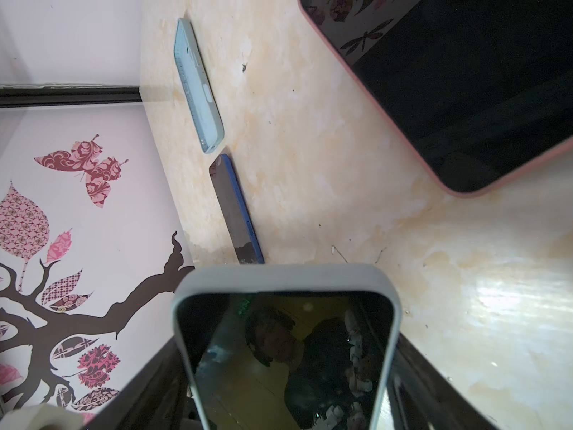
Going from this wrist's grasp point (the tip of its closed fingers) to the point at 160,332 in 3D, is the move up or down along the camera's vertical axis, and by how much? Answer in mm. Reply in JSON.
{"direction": "down", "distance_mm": 256}

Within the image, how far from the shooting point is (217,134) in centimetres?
29.7

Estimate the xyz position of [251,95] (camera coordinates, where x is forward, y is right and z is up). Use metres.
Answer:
(0.231, -0.034, 0.110)

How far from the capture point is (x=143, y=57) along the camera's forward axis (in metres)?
0.526

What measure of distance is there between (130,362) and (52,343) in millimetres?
172

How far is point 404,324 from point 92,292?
0.736m

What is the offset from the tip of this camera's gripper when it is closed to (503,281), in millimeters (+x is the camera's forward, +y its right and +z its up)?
(15, 100, 18)

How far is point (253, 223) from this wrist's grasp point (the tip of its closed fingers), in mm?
216

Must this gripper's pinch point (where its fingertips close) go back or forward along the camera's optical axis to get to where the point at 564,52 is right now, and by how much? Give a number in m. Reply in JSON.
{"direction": "back", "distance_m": 0.025}

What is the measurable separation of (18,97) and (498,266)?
0.925 meters

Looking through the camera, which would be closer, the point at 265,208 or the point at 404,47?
the point at 404,47

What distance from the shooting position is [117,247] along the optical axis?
0.655 metres

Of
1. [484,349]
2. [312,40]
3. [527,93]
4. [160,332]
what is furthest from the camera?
[160,332]

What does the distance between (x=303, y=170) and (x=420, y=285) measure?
11.3 centimetres

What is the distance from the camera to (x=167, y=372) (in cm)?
7.6

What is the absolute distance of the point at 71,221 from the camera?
611mm

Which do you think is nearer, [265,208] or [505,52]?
[505,52]

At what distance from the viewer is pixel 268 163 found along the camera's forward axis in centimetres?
23.9

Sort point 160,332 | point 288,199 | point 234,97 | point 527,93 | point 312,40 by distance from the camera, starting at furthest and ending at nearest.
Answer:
point 160,332
point 234,97
point 288,199
point 312,40
point 527,93

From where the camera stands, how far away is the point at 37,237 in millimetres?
574

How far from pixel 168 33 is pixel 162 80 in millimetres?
110

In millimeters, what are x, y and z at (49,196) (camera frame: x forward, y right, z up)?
(595, -588, 45)

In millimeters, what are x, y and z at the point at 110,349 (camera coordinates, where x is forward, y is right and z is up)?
(620, -442, -316)

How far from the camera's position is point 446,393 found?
6.4 cm

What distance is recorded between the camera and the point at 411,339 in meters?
0.160

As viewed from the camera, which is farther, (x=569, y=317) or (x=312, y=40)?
(x=312, y=40)

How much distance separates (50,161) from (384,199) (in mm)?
810
